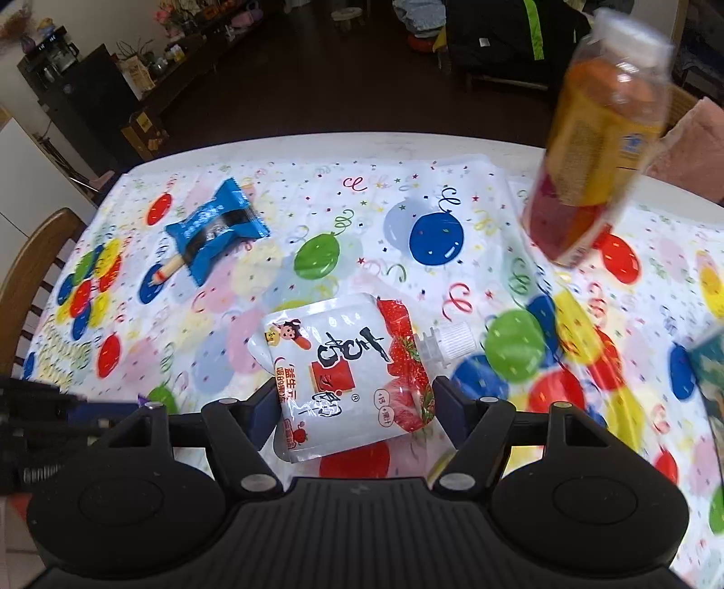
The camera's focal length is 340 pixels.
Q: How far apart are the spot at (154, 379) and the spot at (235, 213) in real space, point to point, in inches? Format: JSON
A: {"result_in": 6}
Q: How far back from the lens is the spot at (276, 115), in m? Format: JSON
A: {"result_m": 1.65}
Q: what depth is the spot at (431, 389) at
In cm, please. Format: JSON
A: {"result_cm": 13}
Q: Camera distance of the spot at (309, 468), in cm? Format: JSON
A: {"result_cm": 20}
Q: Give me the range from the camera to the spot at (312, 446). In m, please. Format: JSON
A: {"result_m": 0.12}
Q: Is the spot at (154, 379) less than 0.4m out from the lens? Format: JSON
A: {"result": true}
